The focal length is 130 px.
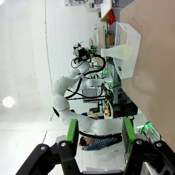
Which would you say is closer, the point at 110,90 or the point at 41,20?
the point at 110,90

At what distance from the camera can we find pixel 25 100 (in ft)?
14.620

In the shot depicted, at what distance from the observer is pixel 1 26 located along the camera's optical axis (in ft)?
11.605

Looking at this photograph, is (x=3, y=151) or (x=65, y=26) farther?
(x=65, y=26)

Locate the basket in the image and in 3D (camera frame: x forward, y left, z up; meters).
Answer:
[132,44], at (0.604, -0.221, 0.216)

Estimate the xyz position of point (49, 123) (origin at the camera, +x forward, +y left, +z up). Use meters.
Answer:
(3.965, 1.204, -1.115)

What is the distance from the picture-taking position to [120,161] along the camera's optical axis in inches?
94.04

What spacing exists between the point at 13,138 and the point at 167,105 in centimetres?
395.5

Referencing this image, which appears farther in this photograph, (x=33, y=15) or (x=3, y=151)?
(x=33, y=15)

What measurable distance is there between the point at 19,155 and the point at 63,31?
3.838m

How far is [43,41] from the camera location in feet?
13.075

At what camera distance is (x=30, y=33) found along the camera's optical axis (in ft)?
12.565

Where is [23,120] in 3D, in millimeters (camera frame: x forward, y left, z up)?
(4024, 2196, -1113)

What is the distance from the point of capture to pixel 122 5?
2.613 metres

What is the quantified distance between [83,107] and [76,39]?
2283 mm

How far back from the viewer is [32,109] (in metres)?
4.609

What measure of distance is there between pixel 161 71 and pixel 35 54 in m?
4.278

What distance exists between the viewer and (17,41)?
3824 mm
